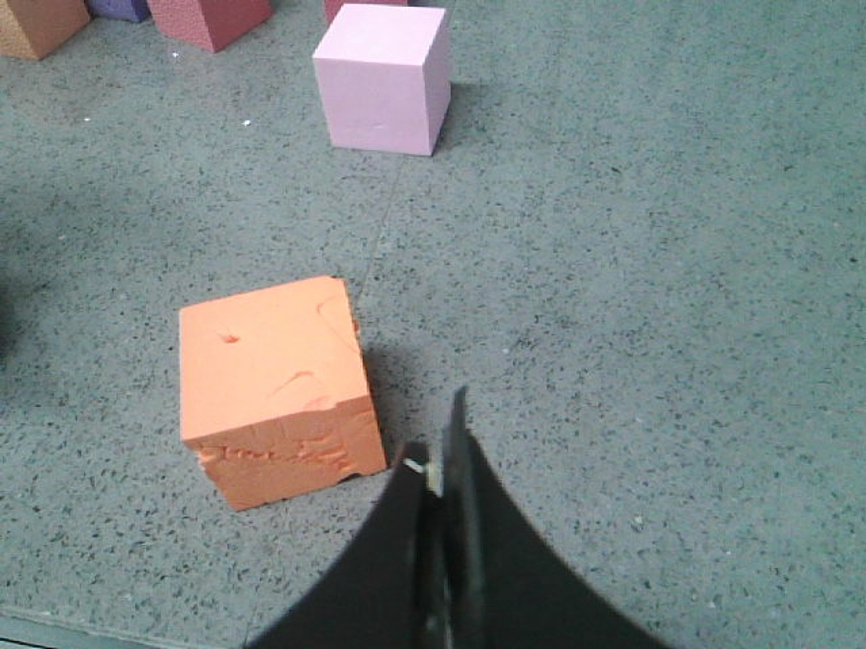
Operator: Plotting raw top-origin pixel (x, y) centers on a standard y-up chart, which point sits nearer the chart's top, the pink cube at [211, 26] or the block at [278, 418]?
Robot: The block.
Operator: If depth is the z coordinate along the optical axis, pointing away from the lens, is the depth of the block at [278, 418] higher than that of the pink cube at [211, 26]?
Robot: No.
Operator: First claim: the block at [278, 418] is nearer the camera than the pink cube at [211, 26]. Second claim: the pink cube at [211, 26] is nearer the camera than the block at [278, 418]. Which is true, the first claim or the second claim?
Robot: The first claim.
